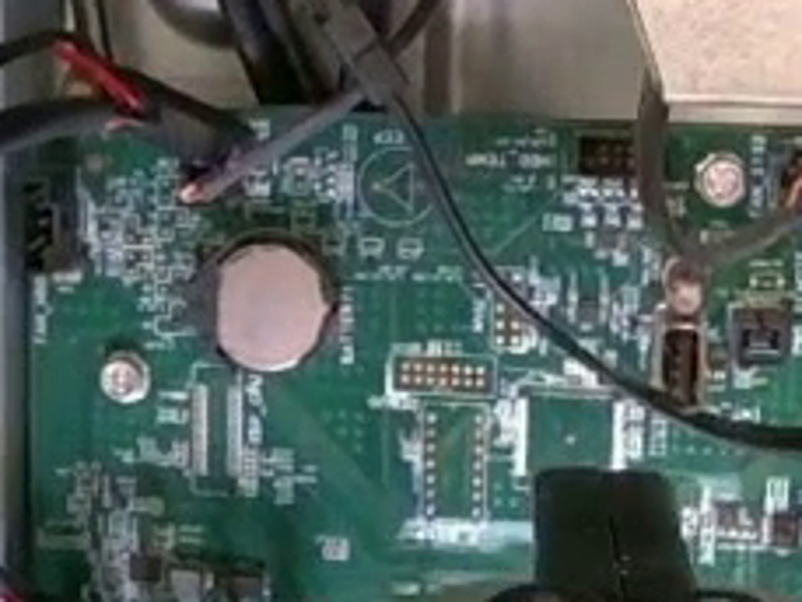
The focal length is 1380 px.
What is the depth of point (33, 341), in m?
0.23
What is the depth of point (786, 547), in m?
0.22
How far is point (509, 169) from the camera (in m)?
0.22
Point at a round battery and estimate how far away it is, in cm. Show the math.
Position in the image: (267, 306)
Edges: (197, 304), (337, 304)
Apparent size = 337 - 197 = 140 px
Physical size ≈ 2.2 cm
Depth = focal length × physical size / apparent size = 1380 × 2.2 / 140 = 21.7 cm
